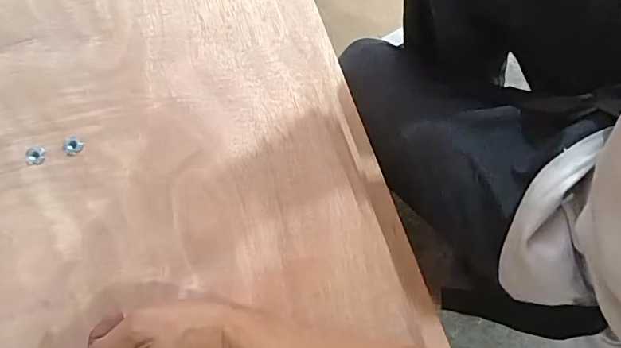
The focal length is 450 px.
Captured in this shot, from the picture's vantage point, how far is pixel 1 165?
1.336 feet

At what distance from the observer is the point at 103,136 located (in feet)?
1.35

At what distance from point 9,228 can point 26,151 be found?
70 mm

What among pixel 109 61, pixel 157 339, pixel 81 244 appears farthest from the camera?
pixel 109 61

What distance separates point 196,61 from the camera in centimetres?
43.3

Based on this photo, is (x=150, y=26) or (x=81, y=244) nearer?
(x=81, y=244)

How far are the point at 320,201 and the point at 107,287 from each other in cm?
19.4

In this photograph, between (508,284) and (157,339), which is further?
(508,284)

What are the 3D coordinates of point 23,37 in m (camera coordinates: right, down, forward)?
(-0.280, -0.133, 0.437)

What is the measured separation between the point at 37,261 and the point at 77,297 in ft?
0.17

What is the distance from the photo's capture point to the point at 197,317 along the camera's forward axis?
0.32 metres

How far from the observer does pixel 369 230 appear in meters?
0.40

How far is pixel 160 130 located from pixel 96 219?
0.10 metres

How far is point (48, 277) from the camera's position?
383 mm

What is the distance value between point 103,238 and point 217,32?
0.22 meters

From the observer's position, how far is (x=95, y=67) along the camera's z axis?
431 millimetres

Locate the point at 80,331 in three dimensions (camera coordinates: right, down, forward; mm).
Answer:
(-187, 129, 365)

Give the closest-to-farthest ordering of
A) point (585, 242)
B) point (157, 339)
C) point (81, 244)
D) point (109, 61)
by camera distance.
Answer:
point (157, 339)
point (585, 242)
point (81, 244)
point (109, 61)

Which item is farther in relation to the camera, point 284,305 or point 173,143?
point 173,143

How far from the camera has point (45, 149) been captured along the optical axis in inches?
16.11

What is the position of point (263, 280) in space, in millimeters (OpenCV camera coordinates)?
(-39, 89, 377)

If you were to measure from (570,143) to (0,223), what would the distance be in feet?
1.68

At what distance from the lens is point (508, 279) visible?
1.400 feet
